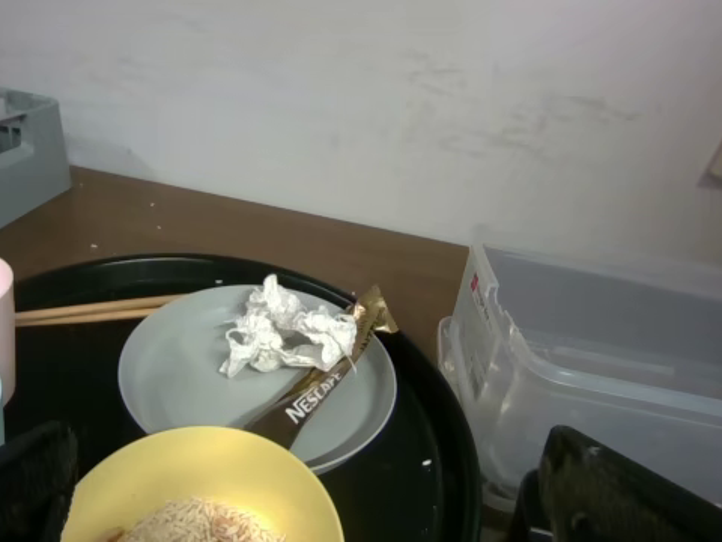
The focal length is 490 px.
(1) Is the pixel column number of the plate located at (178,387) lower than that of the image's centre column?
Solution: Yes
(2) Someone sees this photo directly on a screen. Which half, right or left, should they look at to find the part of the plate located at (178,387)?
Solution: Left
